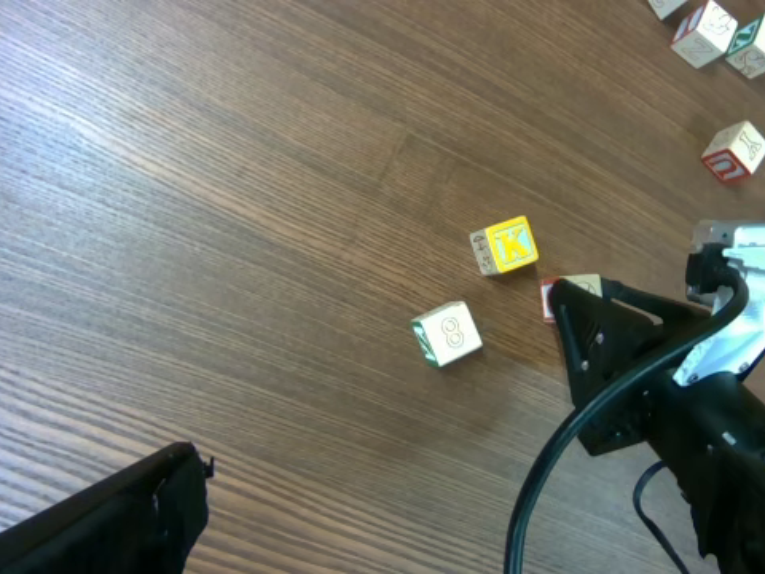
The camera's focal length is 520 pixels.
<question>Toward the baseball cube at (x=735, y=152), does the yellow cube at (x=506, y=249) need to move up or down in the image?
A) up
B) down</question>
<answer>A</answer>
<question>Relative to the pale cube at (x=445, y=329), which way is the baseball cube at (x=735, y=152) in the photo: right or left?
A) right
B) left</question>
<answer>A</answer>
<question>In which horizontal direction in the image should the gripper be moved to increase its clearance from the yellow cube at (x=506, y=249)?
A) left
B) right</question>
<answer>A</answer>
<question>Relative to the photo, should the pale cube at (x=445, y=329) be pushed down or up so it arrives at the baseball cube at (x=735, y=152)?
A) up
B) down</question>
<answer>A</answer>
